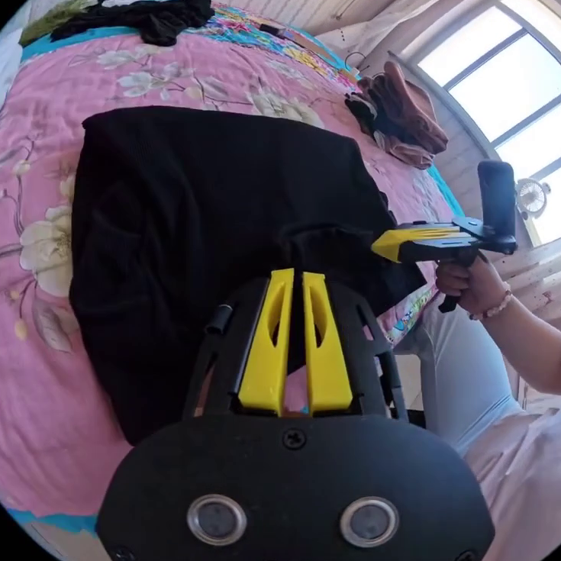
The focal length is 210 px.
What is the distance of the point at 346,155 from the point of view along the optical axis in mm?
308

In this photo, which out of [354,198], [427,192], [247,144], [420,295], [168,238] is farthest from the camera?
[427,192]

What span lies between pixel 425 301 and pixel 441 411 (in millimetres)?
250

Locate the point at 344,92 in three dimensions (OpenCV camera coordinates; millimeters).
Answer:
(233, -736, 615)

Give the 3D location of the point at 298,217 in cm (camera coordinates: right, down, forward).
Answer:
(1.9, -7.1, 23.5)

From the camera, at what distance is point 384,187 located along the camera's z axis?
429mm

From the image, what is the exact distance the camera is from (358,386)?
6.3cm

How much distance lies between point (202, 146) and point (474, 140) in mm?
1896

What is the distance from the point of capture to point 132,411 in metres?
0.122

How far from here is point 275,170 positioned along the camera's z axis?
235 millimetres

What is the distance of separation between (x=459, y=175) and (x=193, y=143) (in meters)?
1.849

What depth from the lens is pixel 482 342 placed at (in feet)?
1.082

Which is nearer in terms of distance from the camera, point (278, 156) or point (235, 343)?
point (235, 343)

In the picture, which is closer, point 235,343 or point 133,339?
point 235,343

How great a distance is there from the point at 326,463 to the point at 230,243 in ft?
0.590

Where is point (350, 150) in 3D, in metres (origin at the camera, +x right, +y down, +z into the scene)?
(0.118, -0.226, 0.318)

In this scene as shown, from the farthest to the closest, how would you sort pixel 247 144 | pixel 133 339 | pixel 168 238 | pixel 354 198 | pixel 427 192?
pixel 427 192
pixel 354 198
pixel 247 144
pixel 168 238
pixel 133 339

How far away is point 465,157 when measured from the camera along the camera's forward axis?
104.9cm

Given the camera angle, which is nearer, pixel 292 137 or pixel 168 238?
pixel 168 238

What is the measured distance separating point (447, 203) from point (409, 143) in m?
0.448

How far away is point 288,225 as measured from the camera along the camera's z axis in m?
0.225

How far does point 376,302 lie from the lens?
0.272m

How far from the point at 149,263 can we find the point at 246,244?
3.45 inches
